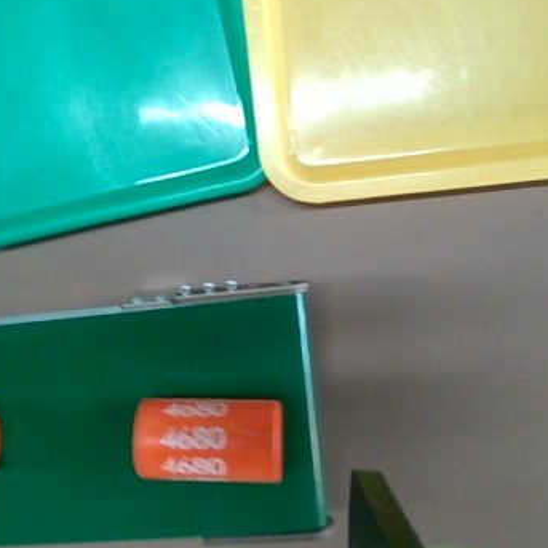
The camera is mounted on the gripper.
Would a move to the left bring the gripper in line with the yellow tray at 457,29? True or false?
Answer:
False
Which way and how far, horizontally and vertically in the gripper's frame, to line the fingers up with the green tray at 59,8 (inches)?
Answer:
Left: 4 in; up: 8 in
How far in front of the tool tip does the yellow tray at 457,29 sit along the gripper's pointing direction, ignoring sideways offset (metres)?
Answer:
0.26 m
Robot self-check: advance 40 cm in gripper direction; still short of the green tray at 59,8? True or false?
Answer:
False
